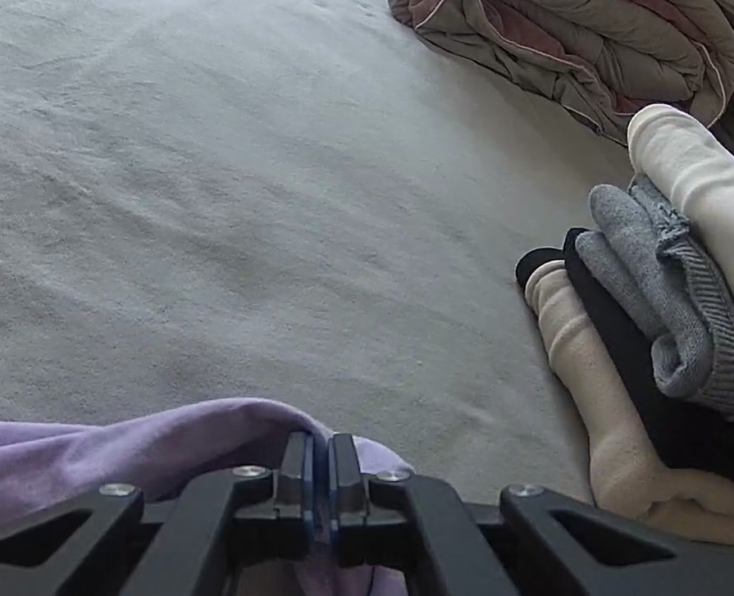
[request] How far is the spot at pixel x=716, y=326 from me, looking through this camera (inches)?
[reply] 8.0 in.
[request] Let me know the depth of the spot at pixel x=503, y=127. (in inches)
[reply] 22.3 in.
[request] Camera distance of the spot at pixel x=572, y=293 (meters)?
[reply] 0.308 m.
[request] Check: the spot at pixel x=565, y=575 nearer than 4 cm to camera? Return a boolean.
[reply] False
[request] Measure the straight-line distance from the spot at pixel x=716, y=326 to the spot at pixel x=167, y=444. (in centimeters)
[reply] 19.3 cm.
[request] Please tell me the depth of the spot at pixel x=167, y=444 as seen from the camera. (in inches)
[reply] 5.5 in.
